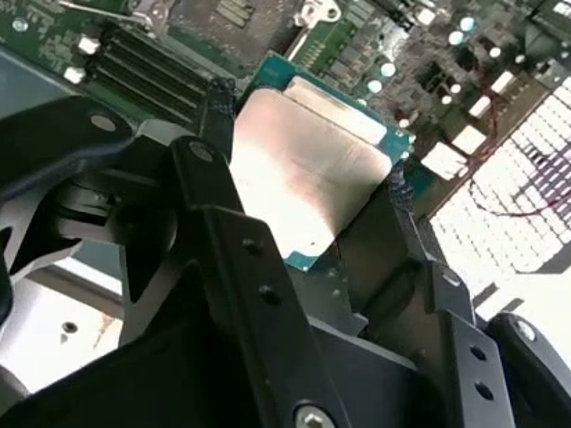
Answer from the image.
What's the depth of the cpu located at x=309, y=169 in this frame?
Answer:
approx. 5.6 inches
farther from camera: pixel x=250, y=306 or pixel x=178, y=175?
Answer:
pixel x=178, y=175
What's the distance between pixel x=57, y=323 and pixel x=178, y=175?
Answer:
approx. 14.2 inches
Would you say pixel x=288, y=100 sits under 12 inches away from the camera? Yes or no?
Answer:
yes
Depth of pixel x=57, y=323 from the viewer?
Answer:
approx. 16.2 inches
